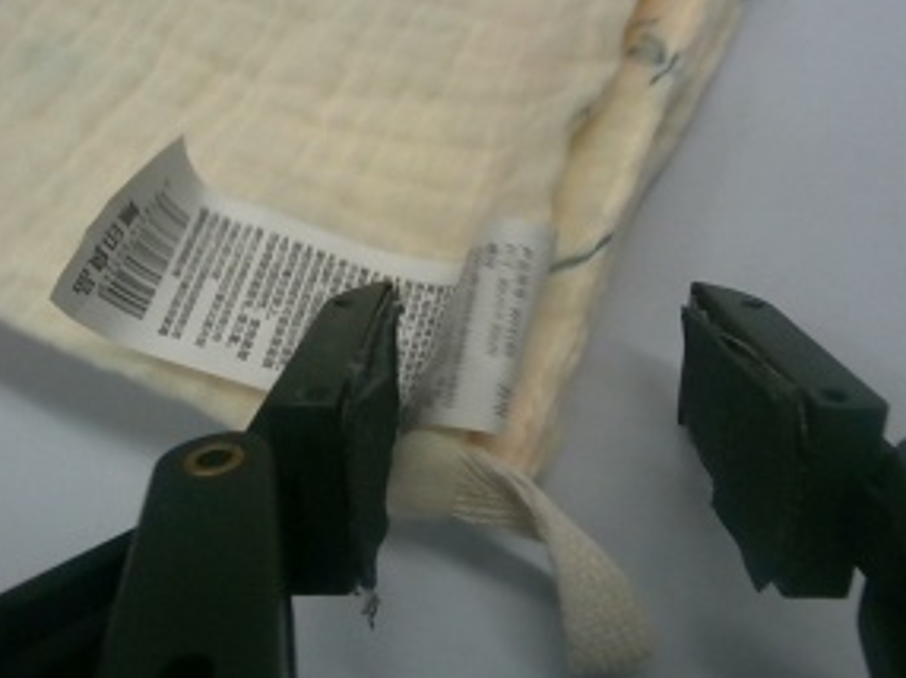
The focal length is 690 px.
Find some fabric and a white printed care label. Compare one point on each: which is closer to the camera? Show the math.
Fabric: pixel (422, 77), depth ≈ 15.8 cm
White printed care label: pixel (464, 391), depth ≈ 9.5 cm
Depths: 9.5 < 15.8
Answer: white printed care label
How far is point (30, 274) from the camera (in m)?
0.139
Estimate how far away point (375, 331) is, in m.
0.087
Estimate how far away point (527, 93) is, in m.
0.141
